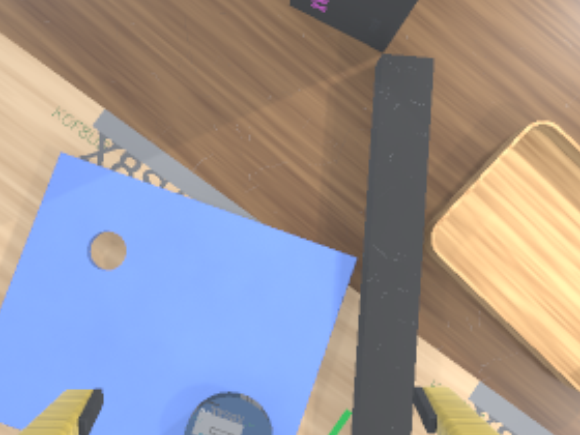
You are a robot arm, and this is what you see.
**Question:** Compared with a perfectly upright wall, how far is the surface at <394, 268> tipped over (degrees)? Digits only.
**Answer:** 90

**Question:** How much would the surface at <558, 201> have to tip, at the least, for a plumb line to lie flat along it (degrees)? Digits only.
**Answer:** 90

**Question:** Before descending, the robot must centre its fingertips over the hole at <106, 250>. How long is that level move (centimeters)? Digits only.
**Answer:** 9.5

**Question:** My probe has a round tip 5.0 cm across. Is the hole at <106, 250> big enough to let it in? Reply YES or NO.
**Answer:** NO.

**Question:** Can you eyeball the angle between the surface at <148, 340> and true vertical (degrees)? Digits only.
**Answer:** 90

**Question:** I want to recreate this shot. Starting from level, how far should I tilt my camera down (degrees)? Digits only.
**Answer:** 86

